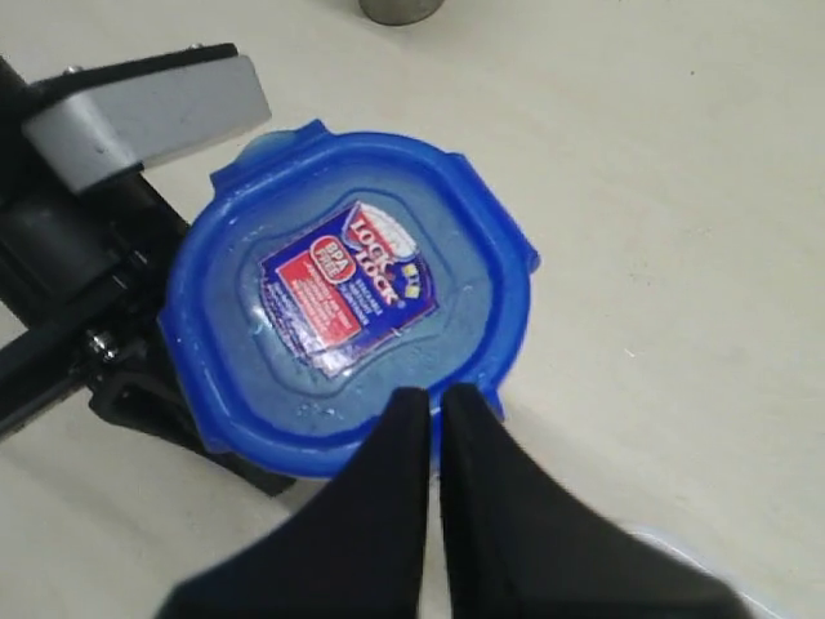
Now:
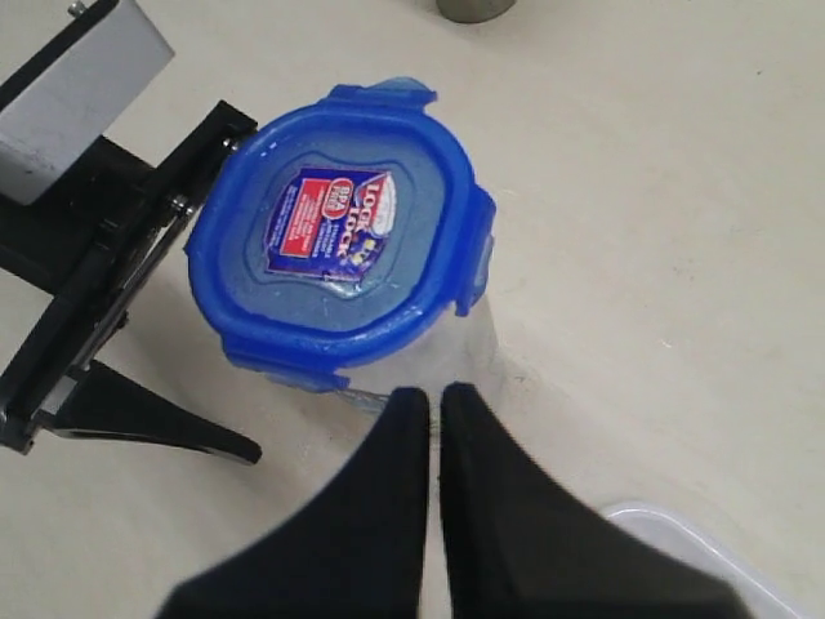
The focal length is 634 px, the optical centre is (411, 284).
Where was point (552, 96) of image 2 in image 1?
[491, 100]
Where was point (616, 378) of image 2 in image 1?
[585, 393]
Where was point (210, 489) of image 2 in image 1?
[151, 558]
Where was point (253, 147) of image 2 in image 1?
moved
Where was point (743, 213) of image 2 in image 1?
[691, 215]
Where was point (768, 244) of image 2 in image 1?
[719, 245]
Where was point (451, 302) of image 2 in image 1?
moved
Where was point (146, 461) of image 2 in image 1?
[70, 532]
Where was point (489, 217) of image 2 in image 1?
moved
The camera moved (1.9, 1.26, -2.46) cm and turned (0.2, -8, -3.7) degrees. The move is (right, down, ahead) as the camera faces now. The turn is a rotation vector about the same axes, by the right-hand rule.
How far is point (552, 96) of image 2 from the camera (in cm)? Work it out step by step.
Same point in image 1: (491, 100)
Lens distortion: small
Without the rotation = (491, 100) rotated by (-0.2, 8, 3.7) degrees = (595, 106)
Shift in x = 595 - 552 = 43 px
Pixels from centre = 595 - 411 = 184 px
Depth = (focal length * move right - pixels from centre * move ahead) / shift = (634 * 1.9 - 184 * (-2.46)) / 43 = (1204.6 - (-452.64)) / 43 = 1657.24 / 43 = 38.5 cm
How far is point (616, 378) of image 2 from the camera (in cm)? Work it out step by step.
Same point in image 1: (585, 393)
Lens distortion: small
Without the rotation = (585, 393) rotated by (-0.2, 8, 3.7) degrees = (677, 415)
Shift in x = 677 - 616 = 61 px
Pixels from centre = 677 - 411 = 266 px
Depth = (focal length * move right - pixels from centre * move ahead) / shift = (634 * 1.9 - 266 * (-2.46)) / 61 = (1204.6 - (-654.36)) / 61 = 1858.96 / 61 = 30.5 cm
